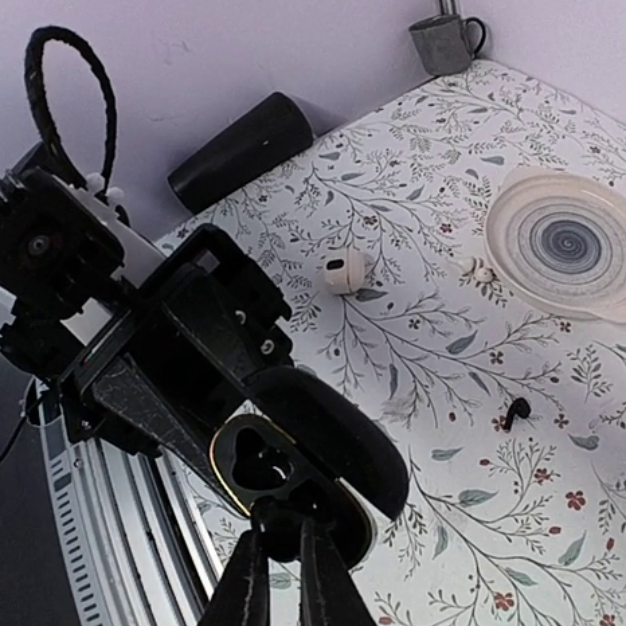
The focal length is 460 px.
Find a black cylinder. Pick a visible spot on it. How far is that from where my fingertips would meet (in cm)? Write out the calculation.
Where the fingertips would meet: pixel (283, 546), depth ≈ 9.3 cm
Black cylinder: pixel (273, 132), depth ≈ 60.3 cm
Ahead = object depth - fingertip depth = 60.3 - 9.3 = 51.0 cm
Right of the fingertips ≈ -0.7 cm
Down from the fingertips ≈ -30.1 cm
Straight-line distance = √(ahead² + right² + down²) = √(51.0² + (-0.7)² + (-30.1)²) = 59.2 cm
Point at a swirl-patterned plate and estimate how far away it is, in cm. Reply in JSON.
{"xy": [568, 243], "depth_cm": 40.0}
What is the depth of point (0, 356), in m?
0.627
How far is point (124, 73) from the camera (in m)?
0.532
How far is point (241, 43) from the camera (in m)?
0.572
